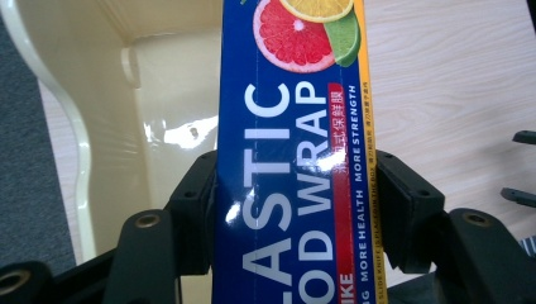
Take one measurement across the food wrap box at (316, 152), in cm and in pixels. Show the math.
Real size: about 5.0 cm
Opposite edges: (219, 152), (374, 152)
Size in the image = 374 - 219 = 155 px
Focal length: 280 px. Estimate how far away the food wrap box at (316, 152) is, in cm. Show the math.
Depth = focal length * real size / size in the image = 280 * 5.0 / 155 = 9.0 cm
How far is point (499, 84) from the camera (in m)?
0.47
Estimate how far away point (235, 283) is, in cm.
8.0
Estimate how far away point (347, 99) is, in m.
0.09
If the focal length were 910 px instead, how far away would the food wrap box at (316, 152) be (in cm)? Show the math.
Depth = focal length * real size / size in the image = 910 * 5.0 / 155 = 29.4 cm
